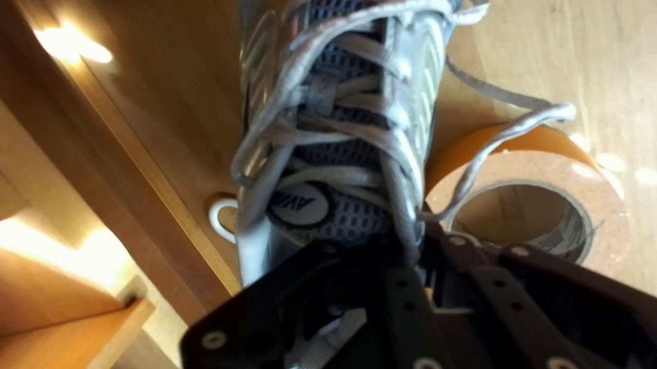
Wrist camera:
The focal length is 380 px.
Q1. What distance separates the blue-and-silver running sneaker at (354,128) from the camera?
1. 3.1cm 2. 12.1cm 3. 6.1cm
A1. 2. 12.1cm

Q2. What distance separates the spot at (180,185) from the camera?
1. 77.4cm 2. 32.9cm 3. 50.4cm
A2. 2. 32.9cm

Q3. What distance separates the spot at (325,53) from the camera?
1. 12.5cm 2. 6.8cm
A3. 1. 12.5cm

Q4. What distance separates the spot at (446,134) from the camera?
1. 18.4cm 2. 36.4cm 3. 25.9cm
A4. 3. 25.9cm

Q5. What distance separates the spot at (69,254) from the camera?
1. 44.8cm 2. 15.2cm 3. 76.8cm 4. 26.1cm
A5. 2. 15.2cm

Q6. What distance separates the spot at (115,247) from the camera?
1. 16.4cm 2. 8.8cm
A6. 1. 16.4cm

